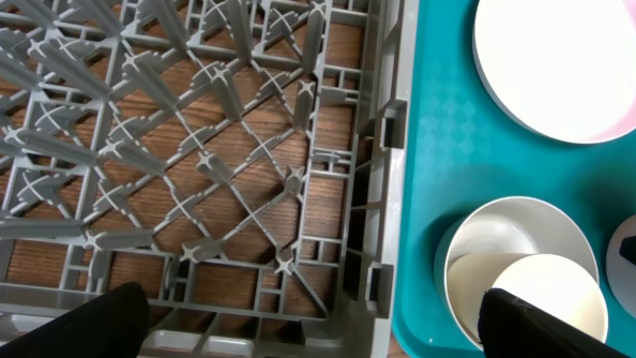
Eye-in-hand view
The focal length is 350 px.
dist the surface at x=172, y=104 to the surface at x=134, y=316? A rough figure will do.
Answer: 21 cm
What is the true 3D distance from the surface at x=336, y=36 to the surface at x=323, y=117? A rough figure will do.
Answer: 8 cm
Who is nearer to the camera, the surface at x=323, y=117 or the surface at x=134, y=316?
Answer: The surface at x=134, y=316
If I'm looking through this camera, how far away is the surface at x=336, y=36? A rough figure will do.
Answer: 31 cm
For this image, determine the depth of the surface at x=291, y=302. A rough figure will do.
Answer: 27 cm
